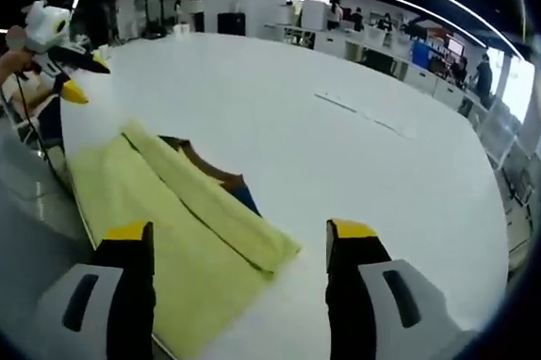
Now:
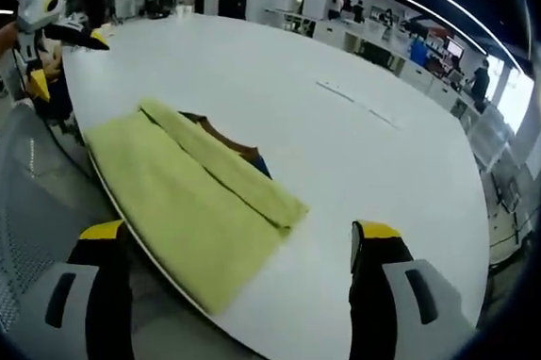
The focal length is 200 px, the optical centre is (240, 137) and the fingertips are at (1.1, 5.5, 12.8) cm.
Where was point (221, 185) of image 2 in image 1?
[197, 219]
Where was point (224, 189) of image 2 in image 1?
[201, 225]
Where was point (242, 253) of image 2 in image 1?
[216, 299]
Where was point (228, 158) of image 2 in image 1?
[207, 189]
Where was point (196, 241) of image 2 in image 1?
[166, 283]
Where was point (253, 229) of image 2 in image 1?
[231, 271]
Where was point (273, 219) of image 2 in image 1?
[255, 261]
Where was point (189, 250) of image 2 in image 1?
[158, 292]
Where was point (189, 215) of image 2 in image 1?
[161, 253]
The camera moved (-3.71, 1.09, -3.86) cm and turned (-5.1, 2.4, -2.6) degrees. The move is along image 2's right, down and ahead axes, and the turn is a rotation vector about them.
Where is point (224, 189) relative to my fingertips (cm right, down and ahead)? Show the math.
In image 1: (201, 225)
Lens distortion: too large to triangulate
Estimated depth ≈ 25.4 cm
Right of the camera ≈ -2.0 cm
Down from the camera ≈ 6.8 cm
Offset = (right, down, depth) - fingertips = (-2.0, 6.8, 25.4) - (1.1, 5.5, 12.8) = (-3.1, 1.3, 12.6) cm
Between the fingers? no
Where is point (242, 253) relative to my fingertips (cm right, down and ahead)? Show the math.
In image 1: (216, 299)
Lens distortion: too large to triangulate
Estimated depth ≈ 19.3 cm
Right of the camera ≈ 0.3 cm
Down from the camera ≈ 12.6 cm
Offset = (right, down, depth) - fingertips = (0.3, 12.6, 19.3) - (1.1, 5.5, 12.8) = (-0.8, 7.1, 6.5) cm
Between the fingers? no
